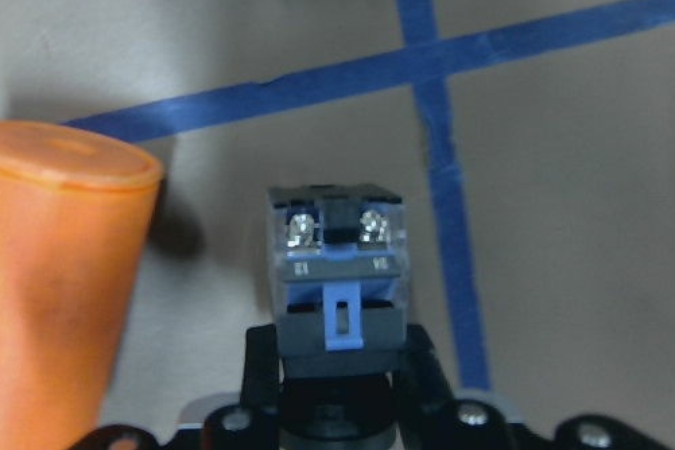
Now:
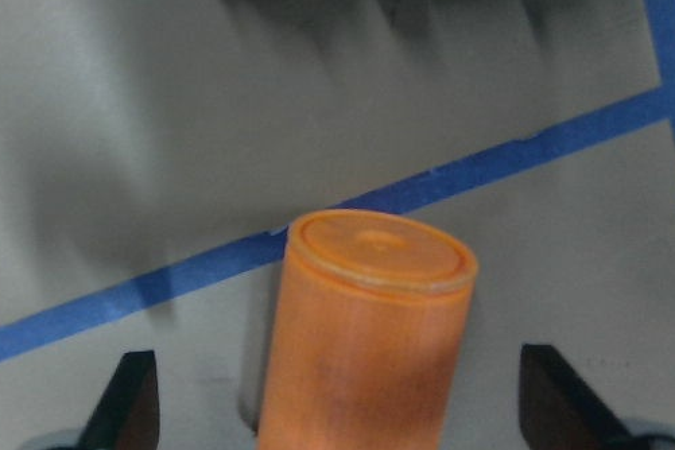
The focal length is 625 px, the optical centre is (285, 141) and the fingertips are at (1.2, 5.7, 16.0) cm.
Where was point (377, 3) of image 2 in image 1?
out of view
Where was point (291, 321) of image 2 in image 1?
out of view
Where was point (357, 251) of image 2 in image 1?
[38, 148]
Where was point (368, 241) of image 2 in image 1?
[55, 145]
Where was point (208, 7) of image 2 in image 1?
out of view
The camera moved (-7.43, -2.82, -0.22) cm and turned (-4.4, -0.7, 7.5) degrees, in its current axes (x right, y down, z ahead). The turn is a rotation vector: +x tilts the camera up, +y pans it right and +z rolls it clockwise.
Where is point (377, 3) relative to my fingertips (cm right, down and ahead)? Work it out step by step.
In image 1: out of view, so can't triangulate
Depth by eye ≈ 16.3 cm
Right of the camera = (x - centre x) · depth / focal length = (377 - 285) · 16.3 / 625 = 2.4 cm
Down from the camera = (y - centre y) · depth / focal length = (3 - 141) · 16.3 / 625 = -3.6 cm
Offset = (right, down, depth) - fingertips = (2.4, -3.6, 16.3) - (1.2, 5.7, 16.0) = (1.2, -9.3, 0.3) cm
Between the fingers? no
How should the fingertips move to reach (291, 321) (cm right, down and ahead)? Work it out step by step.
In image 1: out of view, so can't triangulate
Depth by eye ≈ 14.9 cm
Right of the camera = (x - centre x) · depth / focal length = (291 - 285) · 14.9 / 625 = 0.1 cm
Down from the camera = (y - centre y) · depth / focal length = (321 - 141) · 14.9 / 625 = 4.3 cm
Offset = (right, down, depth) - fingertips = (0.1, 4.3, 14.9) - (1.2, 5.7, 16.0) = (-1.1, -1.4, -1.1) cm
Between the fingers? maybe
